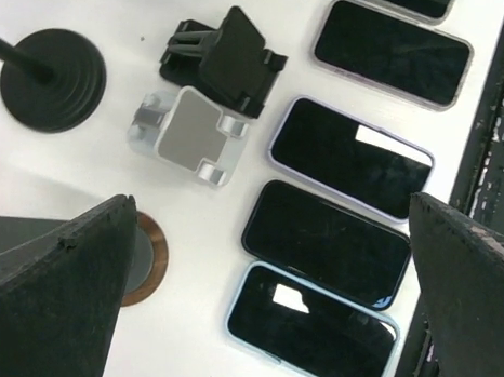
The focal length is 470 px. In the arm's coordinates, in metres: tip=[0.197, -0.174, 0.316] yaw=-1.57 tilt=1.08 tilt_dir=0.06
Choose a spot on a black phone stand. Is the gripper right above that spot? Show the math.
Black phone stand: at (220, 61)
Spot straight below the gripper: (311, 223)
Gap right in the picture ≈ -0.070 m
Gap up in the picture ≈ 0.134 m
Picture right, in the arm's axes = (cos(yaw), sin(yaw)) = (cos(-1.57), sin(-1.57)) = (0.001, -1.000)
Picture up, in the arm's axes = (-sin(yaw), cos(yaw)) = (1.000, 0.001)
Move = gap right × picture right + gap up × picture up = -0.070 × (0.001, -1.000) + 0.134 × (1.000, 0.001) = (0.134, 0.070) m
New position = tip + move = (0.197, -0.174) + (0.134, 0.070) = (0.331, -0.104) m
Length of the move = √(0.134² + 0.070²) = 0.151 m
Lined up (within 0.02 m)? 0.151 ≥ 0.02, so no
